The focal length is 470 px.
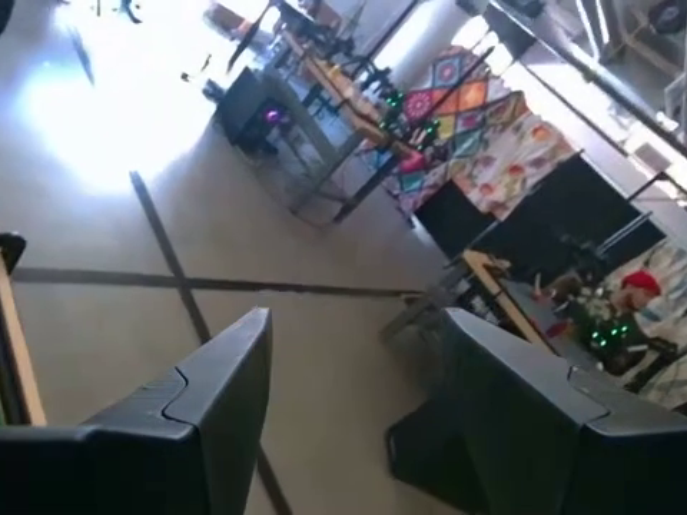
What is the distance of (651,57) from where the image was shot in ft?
13.900

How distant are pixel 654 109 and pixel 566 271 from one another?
242.4 cm

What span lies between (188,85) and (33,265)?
8.252 ft

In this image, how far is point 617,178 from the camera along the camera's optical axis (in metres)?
4.246

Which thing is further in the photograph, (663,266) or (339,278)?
(663,266)

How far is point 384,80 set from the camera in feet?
12.504

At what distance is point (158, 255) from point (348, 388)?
1.174 metres

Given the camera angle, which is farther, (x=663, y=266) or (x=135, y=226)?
(x=663, y=266)

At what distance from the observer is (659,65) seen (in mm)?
4222

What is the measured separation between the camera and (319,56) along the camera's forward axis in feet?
11.679

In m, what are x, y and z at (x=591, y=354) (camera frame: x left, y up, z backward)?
(-1.363, -0.531, -2.601)

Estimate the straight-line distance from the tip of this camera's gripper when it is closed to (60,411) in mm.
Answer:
1593

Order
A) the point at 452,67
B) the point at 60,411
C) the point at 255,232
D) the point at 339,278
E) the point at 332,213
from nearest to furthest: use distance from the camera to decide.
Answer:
1. the point at 60,411
2. the point at 255,232
3. the point at 339,278
4. the point at 332,213
5. the point at 452,67

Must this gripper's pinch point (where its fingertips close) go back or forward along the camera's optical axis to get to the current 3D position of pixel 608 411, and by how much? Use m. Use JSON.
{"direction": "back", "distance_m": 0.047}

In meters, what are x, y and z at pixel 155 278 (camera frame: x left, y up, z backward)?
(0.838, -0.092, -2.024)

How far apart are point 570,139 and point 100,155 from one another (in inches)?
158.33

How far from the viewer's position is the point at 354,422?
7.493ft

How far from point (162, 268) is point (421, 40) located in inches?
142.81

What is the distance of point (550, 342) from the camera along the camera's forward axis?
2377 mm

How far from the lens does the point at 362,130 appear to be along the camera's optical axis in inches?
124.15

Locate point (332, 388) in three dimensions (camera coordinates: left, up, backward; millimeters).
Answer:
(58, -662, -2353)

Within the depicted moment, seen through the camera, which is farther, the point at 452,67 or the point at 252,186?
the point at 452,67

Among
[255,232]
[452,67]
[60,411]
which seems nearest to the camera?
[60,411]

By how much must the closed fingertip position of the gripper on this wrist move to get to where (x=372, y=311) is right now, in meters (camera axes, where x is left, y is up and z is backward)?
(-0.191, -0.351, -3.108)

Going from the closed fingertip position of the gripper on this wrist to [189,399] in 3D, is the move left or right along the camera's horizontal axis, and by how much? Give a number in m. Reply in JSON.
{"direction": "left", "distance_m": 0.027}

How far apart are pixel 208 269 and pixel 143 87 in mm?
1667

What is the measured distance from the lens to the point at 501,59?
185.72 inches
